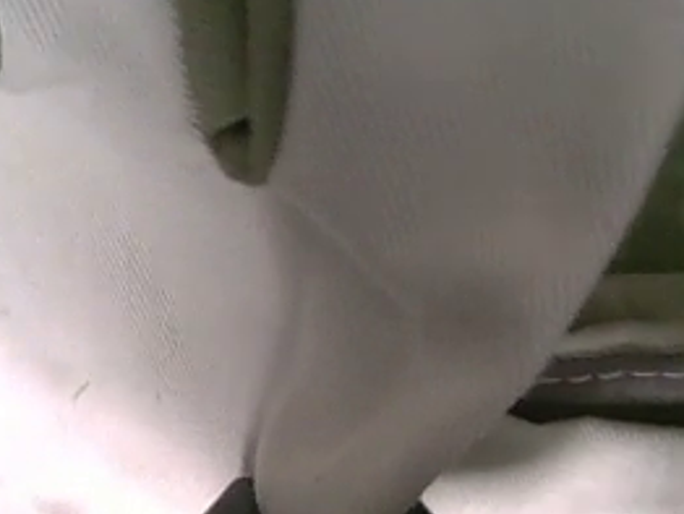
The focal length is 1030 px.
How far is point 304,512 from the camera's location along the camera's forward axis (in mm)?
127

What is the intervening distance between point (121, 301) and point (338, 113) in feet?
0.156

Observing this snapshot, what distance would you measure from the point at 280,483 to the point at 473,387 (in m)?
0.032

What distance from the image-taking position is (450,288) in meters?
0.119

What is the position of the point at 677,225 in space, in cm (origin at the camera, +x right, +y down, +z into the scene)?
(5.2, -0.5, 16.1)

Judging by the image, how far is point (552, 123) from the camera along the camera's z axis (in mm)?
113

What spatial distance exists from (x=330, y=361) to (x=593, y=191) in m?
0.039

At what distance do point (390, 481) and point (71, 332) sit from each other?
6.0 cm

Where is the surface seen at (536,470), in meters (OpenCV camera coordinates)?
(0.028, 0.031, 0.145)

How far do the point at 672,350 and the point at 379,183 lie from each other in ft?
0.179

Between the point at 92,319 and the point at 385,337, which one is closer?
the point at 385,337

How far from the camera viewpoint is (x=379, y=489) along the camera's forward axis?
120 mm

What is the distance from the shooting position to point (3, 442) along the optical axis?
0.178 meters

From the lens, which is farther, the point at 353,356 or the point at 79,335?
the point at 79,335

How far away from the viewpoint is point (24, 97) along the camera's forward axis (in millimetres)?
136

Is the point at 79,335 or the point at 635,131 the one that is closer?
the point at 635,131

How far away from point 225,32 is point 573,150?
0.136ft

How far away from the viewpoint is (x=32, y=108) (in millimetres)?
136

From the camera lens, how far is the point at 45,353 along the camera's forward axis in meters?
0.158

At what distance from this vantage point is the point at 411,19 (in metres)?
0.110

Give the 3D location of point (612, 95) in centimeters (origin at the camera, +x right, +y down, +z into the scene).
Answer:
(2.9, -1.7, 11.2)
